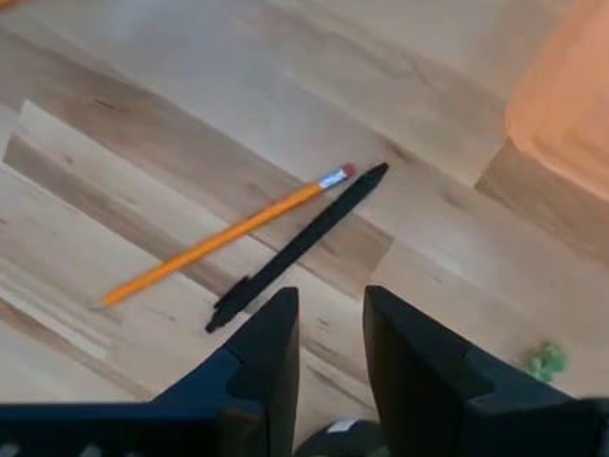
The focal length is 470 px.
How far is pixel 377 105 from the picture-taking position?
9.57 inches

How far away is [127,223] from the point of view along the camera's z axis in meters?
0.28

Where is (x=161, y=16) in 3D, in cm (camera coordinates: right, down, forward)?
(-7.8, -11.6, 25.0)

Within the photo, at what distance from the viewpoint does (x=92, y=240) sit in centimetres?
28.8

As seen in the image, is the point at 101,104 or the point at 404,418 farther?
the point at 101,104

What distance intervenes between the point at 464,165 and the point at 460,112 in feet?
0.09

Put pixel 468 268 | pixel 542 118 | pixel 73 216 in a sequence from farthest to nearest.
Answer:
pixel 73 216 → pixel 468 268 → pixel 542 118

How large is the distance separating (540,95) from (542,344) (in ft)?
0.44

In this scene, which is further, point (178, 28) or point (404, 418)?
point (178, 28)

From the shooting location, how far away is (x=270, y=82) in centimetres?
25.0

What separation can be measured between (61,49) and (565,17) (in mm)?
266

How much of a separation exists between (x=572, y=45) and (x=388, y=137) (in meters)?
0.10

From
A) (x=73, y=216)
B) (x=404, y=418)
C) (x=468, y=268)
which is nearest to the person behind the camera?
(x=404, y=418)

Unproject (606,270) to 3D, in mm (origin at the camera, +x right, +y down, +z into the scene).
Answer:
(159, 22, 247)

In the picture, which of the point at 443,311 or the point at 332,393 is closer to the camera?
the point at 443,311

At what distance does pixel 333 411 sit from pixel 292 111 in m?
0.18

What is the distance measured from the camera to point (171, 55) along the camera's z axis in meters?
0.25

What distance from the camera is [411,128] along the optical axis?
0.24m

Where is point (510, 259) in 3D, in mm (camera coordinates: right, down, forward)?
(110, 16, 250)

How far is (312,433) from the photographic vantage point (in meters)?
0.29

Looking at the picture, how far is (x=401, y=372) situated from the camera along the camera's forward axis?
0.08 m

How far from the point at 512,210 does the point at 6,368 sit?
346 millimetres

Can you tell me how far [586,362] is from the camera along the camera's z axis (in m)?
0.26
